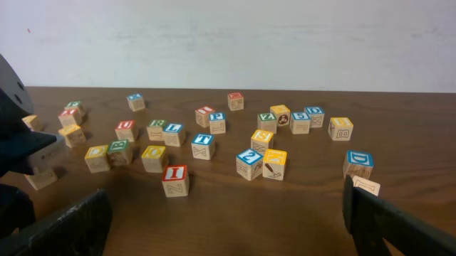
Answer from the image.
Input: Relative to where the hand is now, is the J-marked block near (249, 159) left or right?
Output: right
Input: Advance the TCP 20 cm along its approach direction: would it remain short of the red-lettered block near (125, 128)?
Output: yes
Input: Distance the end effector must still advance to come level with the J-marked block near (249, 159)?
Output: 20.5 cm
Input: Distance from the end of the fingers to the wooden cube near (174, 180), please.
Output: 21.7 cm
